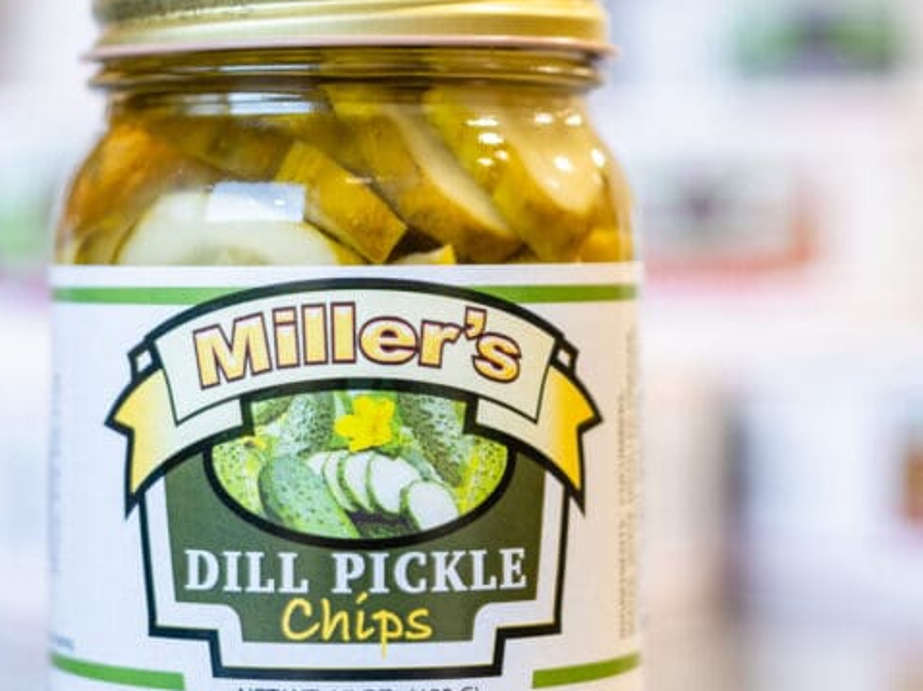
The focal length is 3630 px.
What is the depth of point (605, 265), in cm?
50.4
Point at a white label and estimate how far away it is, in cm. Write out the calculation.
Location: (346, 497)
Edge pixels: (56, 497), (636, 491)
Size in the image = √((636 − 56)² + (497 − 491)²) = 580 px
Physical size ≈ 7.8 cm
Depth = focal length × physical size / size in the image = 3630 × 7.8 / 580 = 48.8 cm
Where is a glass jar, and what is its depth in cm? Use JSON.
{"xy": [344, 437], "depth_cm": 48.3}
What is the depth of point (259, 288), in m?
0.485
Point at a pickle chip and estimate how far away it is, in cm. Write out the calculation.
Location: (226, 232)
Edge pixels: (132, 228), (354, 253)
Size in the image = √((354 − 132)² + (253 − 228)²) = 223 px
Physical size ≈ 3.0 cm
Depth = focal length × physical size / size in the image = 3630 × 3.0 / 223 = 48.8 cm
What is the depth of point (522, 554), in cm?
49.4
